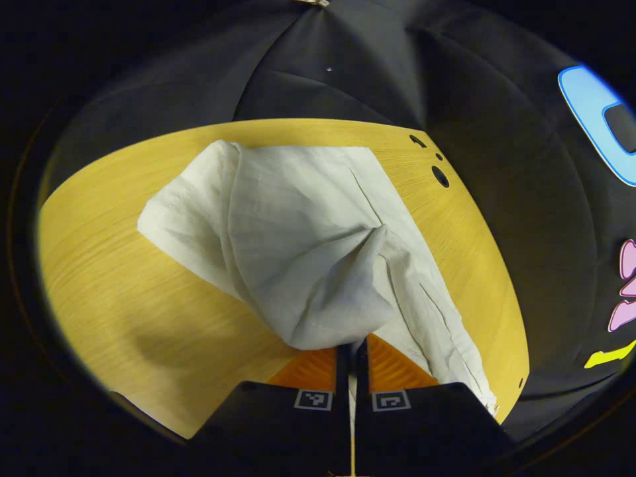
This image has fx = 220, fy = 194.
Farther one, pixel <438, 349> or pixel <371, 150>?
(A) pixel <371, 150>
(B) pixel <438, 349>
A
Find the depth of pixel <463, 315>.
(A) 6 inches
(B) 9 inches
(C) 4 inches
B
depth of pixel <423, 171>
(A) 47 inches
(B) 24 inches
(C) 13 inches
C
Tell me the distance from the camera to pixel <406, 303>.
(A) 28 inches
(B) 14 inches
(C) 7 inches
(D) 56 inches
C
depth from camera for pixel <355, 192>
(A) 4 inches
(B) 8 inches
B
